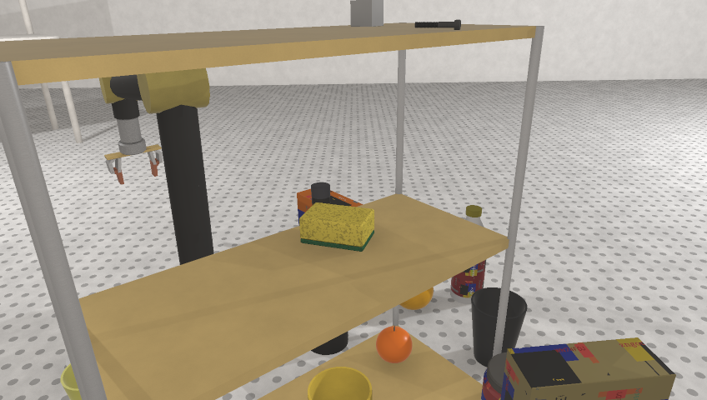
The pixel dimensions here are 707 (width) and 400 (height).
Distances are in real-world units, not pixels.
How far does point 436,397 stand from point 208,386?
43.1 cm

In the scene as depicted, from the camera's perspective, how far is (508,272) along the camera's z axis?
24.82 inches

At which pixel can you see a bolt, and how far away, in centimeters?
[439, 25], 46.3 centimeters

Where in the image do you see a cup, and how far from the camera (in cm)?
(488, 322), 73.8 cm

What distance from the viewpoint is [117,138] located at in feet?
7.221

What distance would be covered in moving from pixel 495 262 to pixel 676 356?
387 mm

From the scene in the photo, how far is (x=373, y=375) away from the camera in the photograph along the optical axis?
752mm

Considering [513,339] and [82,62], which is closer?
[82,62]

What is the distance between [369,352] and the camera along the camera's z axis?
2.629 feet

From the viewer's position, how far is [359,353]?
2.623 ft

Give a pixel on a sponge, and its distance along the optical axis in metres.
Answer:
[337, 226], 0.586 metres

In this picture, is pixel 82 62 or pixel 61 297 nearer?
pixel 82 62

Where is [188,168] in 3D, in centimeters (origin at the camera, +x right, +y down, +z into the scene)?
(-23.5, -4.5, 67.0)

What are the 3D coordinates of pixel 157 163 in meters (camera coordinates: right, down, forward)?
(-0.486, -0.090, 1.161)

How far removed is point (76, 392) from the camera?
0.620m

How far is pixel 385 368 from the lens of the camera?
0.766 metres

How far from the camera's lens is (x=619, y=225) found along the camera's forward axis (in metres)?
1.270

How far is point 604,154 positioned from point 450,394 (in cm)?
150.3

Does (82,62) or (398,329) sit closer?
(82,62)

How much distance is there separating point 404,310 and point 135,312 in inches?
22.30
